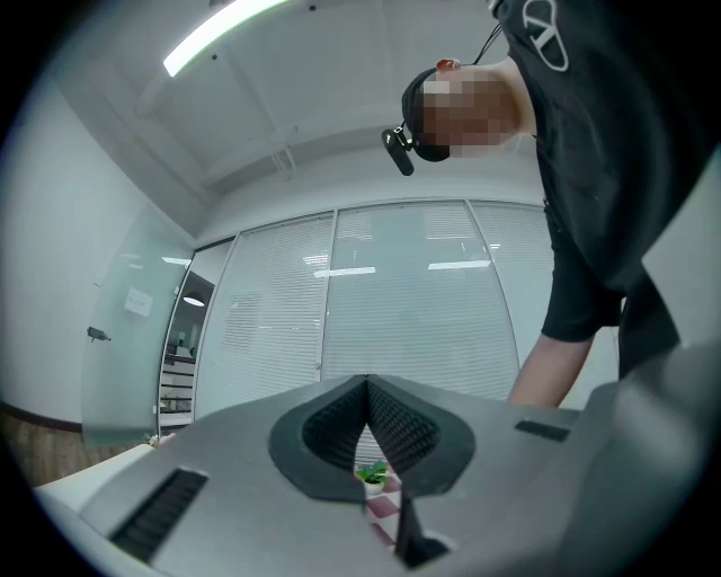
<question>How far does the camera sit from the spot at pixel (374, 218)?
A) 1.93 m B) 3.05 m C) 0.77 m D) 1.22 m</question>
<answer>D)</answer>
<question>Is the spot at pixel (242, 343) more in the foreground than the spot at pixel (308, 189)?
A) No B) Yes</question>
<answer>B)</answer>
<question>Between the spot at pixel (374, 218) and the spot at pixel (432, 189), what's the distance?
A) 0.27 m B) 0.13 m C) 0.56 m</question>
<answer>C)</answer>
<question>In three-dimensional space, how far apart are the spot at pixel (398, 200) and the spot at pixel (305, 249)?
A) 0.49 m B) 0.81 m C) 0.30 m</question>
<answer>B)</answer>
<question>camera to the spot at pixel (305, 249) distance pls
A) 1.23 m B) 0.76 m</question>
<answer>A)</answer>
